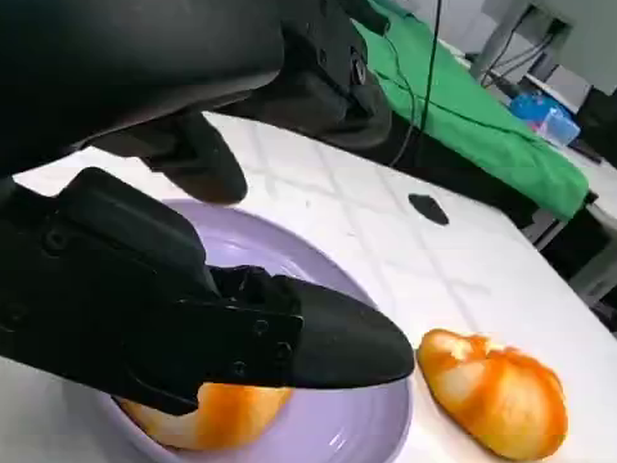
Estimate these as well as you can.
The photo places the spot at pixel column 58, row 187 at a depth of 321 mm.
The photo places the spot at pixel column 437, row 353 at a depth of 353 mm.
The photo places the spot at pixel column 446, row 308 at a depth of 449 mm.
